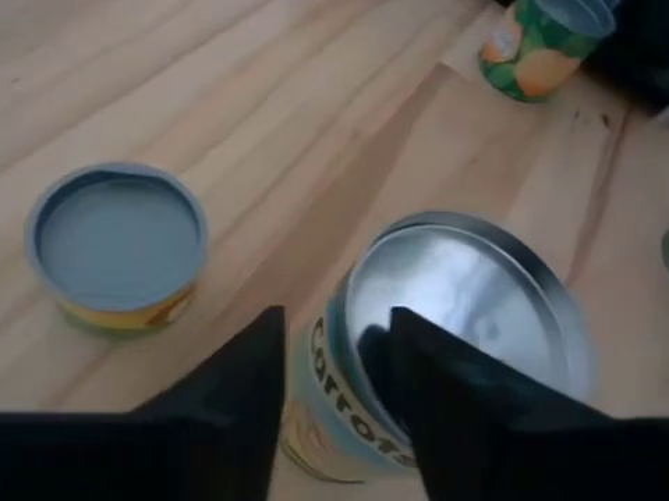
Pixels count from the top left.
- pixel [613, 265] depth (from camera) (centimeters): 27.4
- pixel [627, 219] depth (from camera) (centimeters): 29.6
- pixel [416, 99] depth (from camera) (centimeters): 28.7
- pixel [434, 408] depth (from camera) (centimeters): 8.1
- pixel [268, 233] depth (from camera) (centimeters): 21.3
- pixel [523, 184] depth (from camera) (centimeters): 28.1
